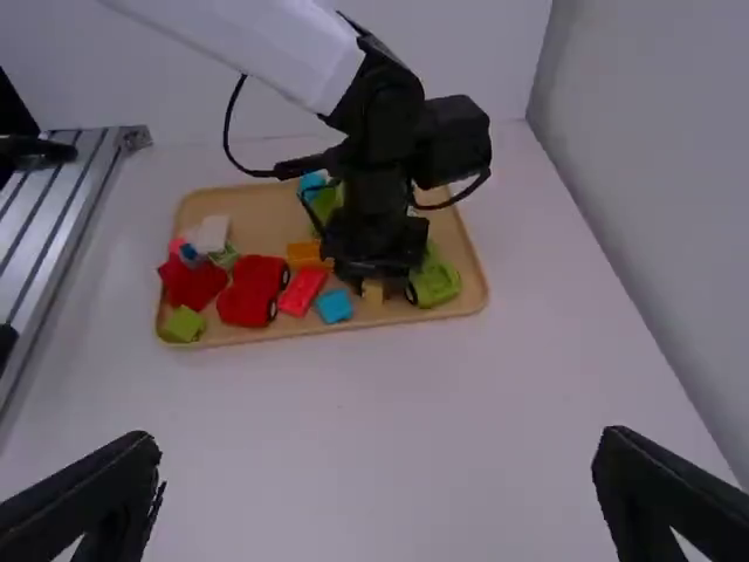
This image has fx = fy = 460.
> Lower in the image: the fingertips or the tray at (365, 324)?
The fingertips.
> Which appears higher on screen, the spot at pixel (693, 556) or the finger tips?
The finger tips.
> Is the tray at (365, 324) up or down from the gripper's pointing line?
Down.
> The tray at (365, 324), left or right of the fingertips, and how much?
0.5 in left.
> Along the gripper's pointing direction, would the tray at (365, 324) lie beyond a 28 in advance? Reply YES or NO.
NO.
